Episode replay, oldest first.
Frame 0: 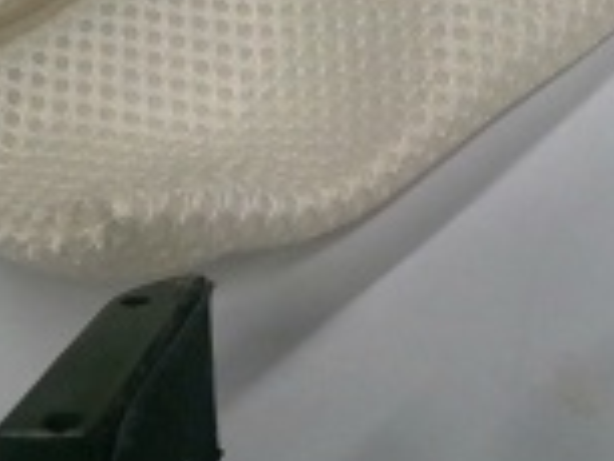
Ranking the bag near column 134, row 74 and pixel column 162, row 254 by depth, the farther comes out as the bag near column 134, row 74.
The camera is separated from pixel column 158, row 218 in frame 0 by 13cm.
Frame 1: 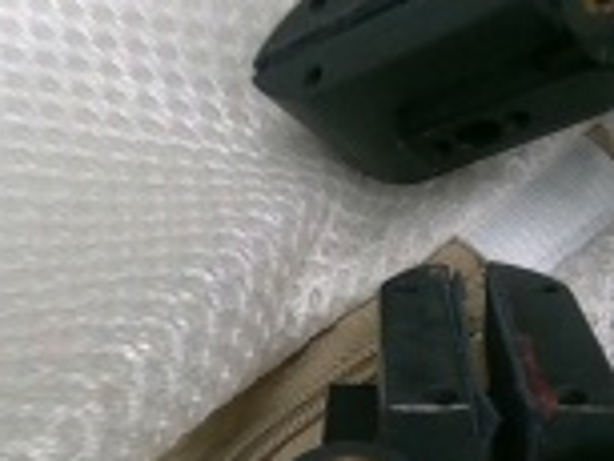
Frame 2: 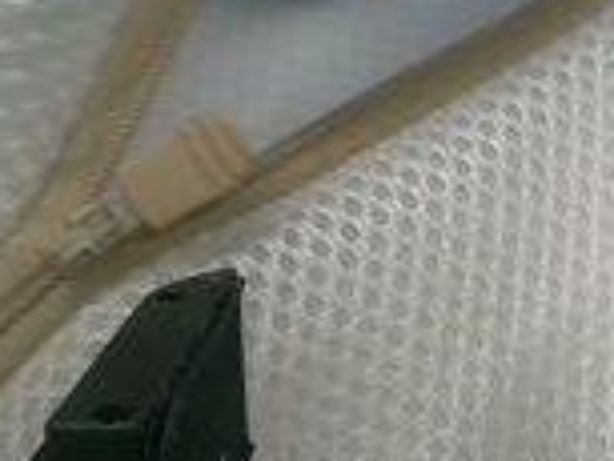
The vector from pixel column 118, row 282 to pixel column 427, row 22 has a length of 7cm.
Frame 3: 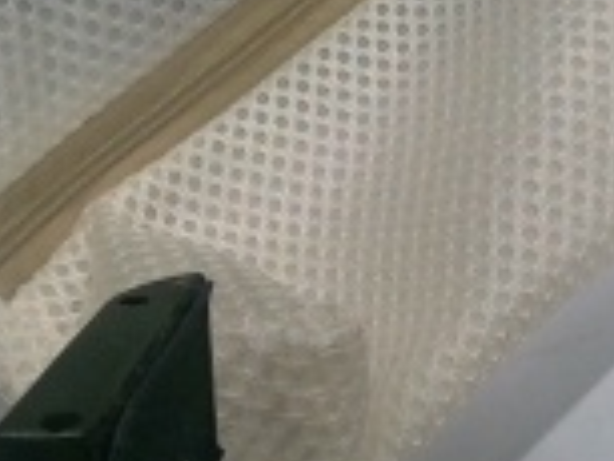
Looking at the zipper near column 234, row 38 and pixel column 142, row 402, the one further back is the zipper near column 234, row 38.
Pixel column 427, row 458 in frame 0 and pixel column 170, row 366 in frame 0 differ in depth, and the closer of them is pixel column 170, row 366 in frame 0.
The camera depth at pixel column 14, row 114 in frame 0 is 15cm.
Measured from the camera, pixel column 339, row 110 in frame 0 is 15cm away.
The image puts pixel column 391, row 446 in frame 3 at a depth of 13cm.
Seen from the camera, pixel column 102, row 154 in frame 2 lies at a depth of 12cm.
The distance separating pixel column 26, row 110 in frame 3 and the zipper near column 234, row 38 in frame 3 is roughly 4cm.
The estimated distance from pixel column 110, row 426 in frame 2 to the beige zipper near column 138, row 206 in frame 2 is 5cm.
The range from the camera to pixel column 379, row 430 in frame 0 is 12cm.
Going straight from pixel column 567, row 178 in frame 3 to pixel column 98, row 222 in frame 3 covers 8cm.
